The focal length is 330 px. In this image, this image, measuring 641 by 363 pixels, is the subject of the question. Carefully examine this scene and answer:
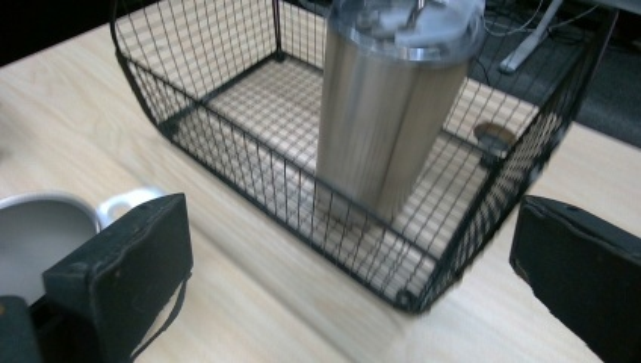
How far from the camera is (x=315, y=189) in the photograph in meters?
0.314

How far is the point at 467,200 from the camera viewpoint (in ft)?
1.060

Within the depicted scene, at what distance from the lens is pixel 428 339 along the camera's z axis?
245 mm

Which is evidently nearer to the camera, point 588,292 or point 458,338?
point 588,292

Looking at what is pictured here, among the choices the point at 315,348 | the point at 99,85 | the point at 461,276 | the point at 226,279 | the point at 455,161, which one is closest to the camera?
the point at 461,276

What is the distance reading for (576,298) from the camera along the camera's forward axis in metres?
0.067

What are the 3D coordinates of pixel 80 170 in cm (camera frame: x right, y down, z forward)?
(-24.2, -1.1, 33.0)

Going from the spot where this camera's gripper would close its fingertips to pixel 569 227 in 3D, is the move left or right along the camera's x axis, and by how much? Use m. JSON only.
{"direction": "right", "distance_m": 0.043}

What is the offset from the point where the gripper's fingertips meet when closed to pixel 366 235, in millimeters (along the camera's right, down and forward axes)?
(33, 42, 182)

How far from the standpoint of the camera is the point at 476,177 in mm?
340

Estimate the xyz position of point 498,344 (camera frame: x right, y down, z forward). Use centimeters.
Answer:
(13.4, 12.2, 24.5)

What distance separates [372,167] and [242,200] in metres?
0.144

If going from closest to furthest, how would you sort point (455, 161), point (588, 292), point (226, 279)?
1. point (588, 292)
2. point (226, 279)
3. point (455, 161)

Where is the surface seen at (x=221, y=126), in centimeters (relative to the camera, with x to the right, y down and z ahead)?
(-11.2, -6.2, 37.2)

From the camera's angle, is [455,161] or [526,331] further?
[455,161]

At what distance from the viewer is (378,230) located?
29.9cm

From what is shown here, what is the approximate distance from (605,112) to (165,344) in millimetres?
1753

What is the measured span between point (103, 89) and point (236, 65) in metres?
0.166

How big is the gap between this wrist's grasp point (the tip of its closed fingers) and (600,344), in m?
0.071

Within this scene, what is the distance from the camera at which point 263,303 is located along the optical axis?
257 millimetres

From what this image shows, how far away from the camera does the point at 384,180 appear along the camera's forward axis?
234mm

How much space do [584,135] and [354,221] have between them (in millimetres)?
305

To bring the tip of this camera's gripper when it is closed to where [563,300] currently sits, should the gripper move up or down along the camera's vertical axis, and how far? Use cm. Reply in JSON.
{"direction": "down", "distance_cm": 1.9}

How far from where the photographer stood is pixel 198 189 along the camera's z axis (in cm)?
31.9

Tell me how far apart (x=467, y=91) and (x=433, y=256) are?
1.041 feet

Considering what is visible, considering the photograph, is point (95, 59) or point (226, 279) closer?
point (226, 279)

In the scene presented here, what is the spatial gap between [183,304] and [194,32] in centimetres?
40.5
